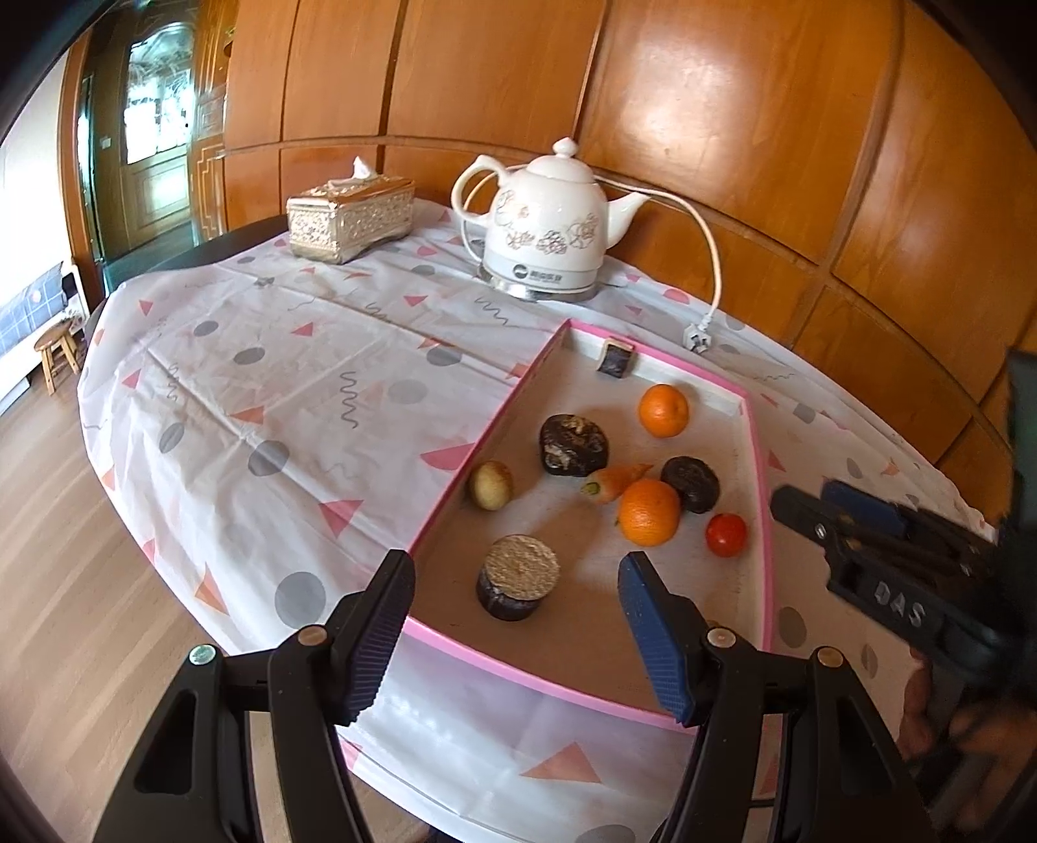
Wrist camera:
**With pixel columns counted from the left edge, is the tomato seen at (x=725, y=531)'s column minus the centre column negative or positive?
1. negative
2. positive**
2

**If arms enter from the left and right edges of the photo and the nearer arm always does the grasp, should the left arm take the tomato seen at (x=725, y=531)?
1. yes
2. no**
2

